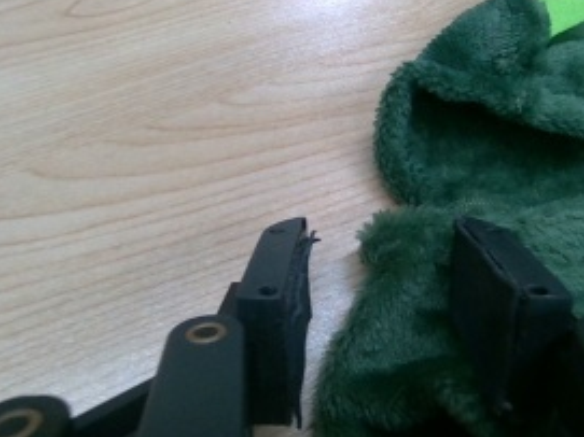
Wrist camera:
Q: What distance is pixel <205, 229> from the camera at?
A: ~12.1 centimeters
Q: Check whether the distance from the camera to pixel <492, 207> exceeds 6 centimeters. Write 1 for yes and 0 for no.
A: 1
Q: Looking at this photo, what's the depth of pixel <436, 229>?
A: ~8.8 centimeters
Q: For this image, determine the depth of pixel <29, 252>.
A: ~11.6 centimeters
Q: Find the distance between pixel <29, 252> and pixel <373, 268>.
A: ~8.2 centimeters
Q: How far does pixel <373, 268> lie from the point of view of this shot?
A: ~10.0 centimeters
